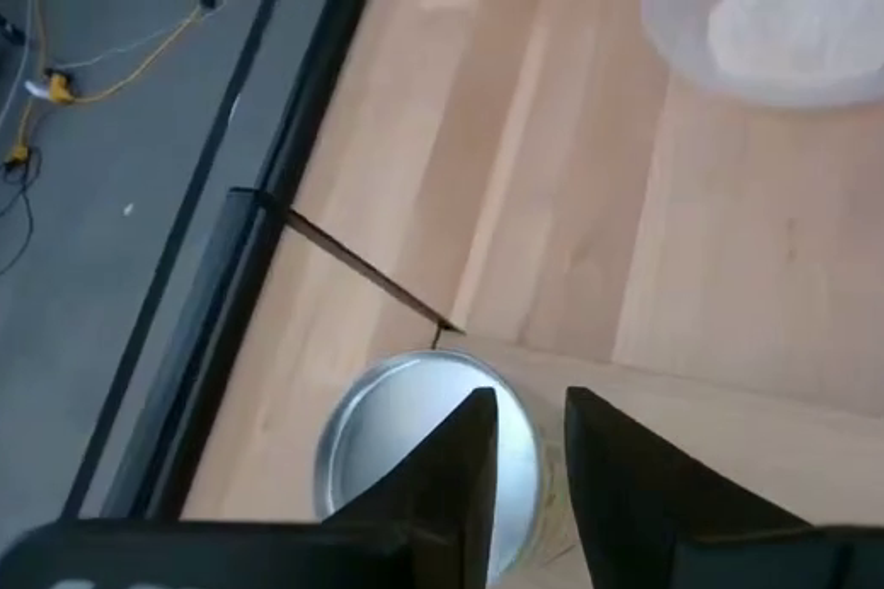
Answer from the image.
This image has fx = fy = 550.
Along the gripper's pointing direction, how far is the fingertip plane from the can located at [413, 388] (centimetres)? Roughly 4.6 centimetres.
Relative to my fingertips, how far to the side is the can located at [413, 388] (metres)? 0.029 metres left.
